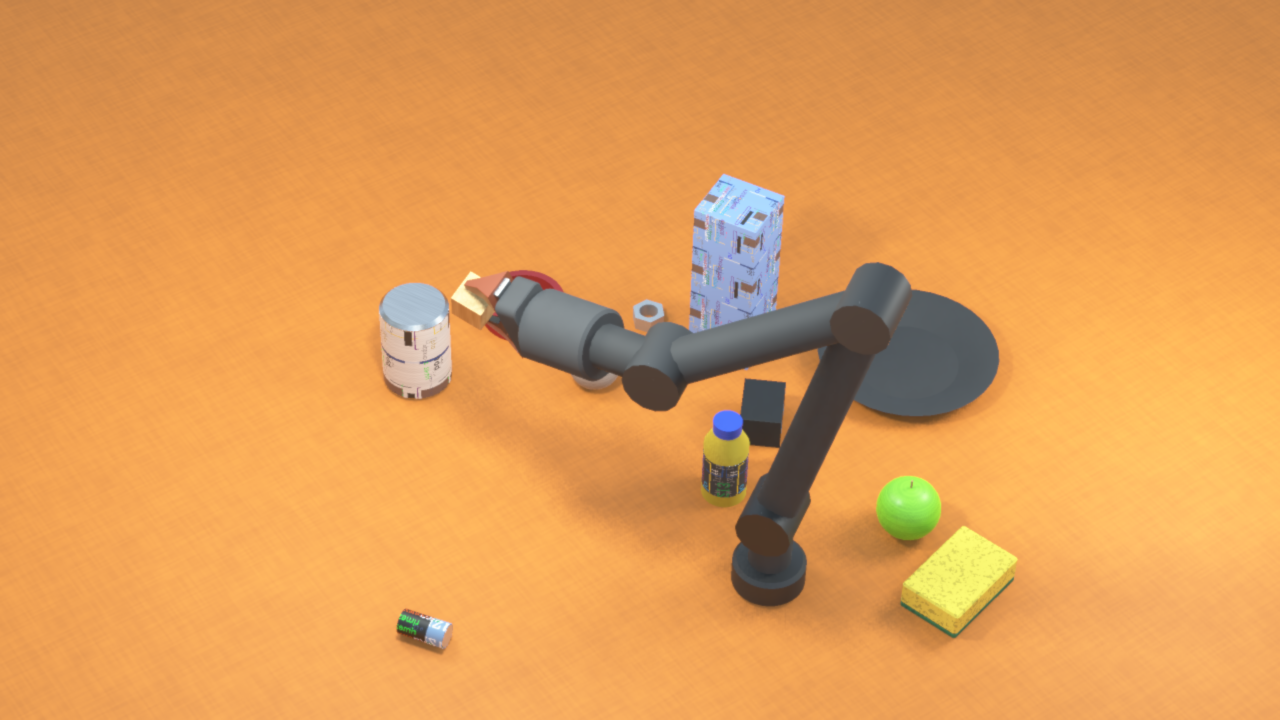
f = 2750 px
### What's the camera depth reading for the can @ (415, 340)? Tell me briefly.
Approximately 2.90 meters.

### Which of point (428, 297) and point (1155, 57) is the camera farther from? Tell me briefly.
Point (1155, 57) is deeper.

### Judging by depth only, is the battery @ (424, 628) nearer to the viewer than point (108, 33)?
Yes

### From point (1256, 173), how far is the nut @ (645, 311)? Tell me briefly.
Close to 0.77 meters.

